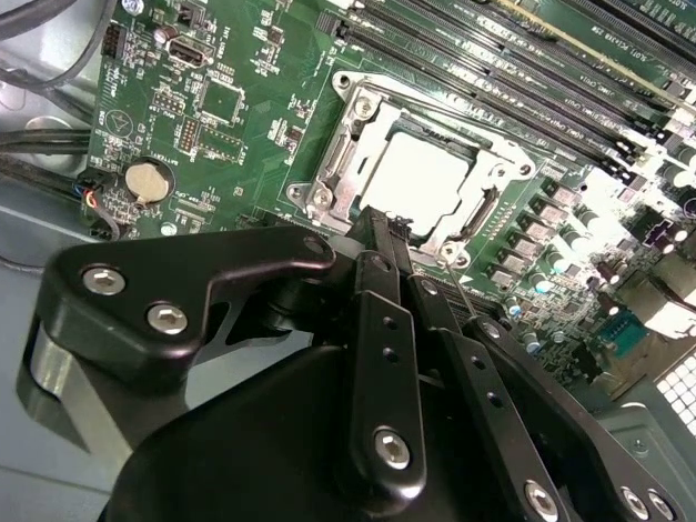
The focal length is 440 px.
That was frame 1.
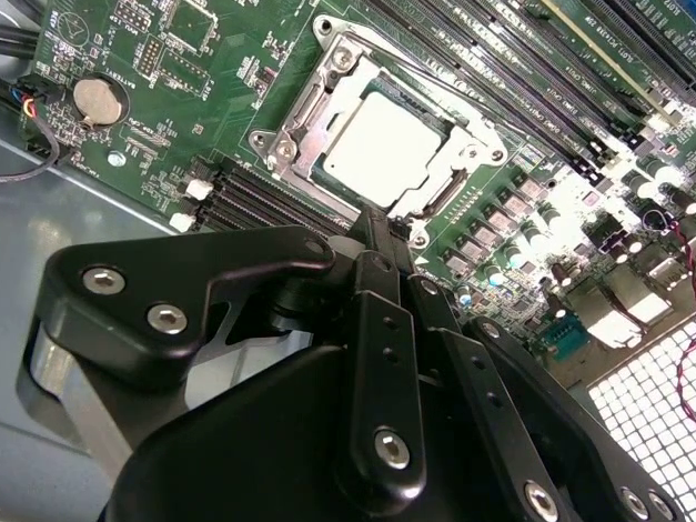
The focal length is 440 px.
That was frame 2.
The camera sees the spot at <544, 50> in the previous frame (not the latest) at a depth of 6.9 in.
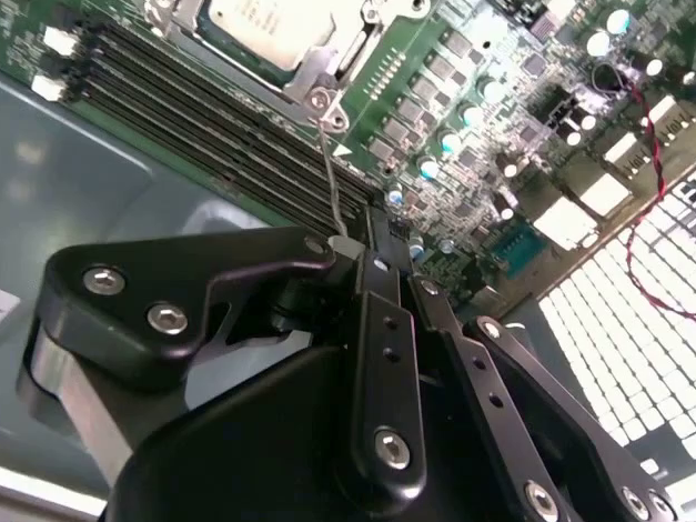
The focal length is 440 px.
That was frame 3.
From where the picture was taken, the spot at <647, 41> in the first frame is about 6.7 in away.
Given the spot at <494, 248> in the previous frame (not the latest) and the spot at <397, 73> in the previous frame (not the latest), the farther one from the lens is the spot at <494, 248> in the previous frame (not the latest).
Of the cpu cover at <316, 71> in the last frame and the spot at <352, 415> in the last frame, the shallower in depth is the spot at <352, 415> in the last frame.
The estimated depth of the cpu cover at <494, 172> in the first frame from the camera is 7.9 in.
